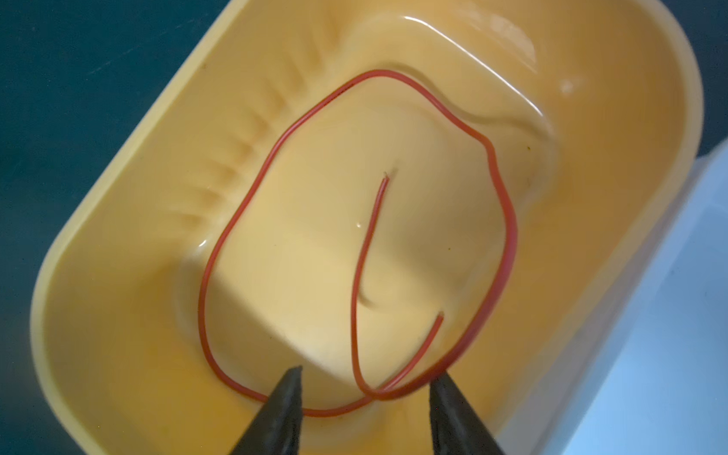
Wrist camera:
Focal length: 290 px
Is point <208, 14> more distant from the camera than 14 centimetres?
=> Yes
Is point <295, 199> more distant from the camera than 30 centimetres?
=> No
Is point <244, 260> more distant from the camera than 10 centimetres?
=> Yes
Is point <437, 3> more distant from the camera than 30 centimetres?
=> No
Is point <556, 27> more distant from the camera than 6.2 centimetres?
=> Yes
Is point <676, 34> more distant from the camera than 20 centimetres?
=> No
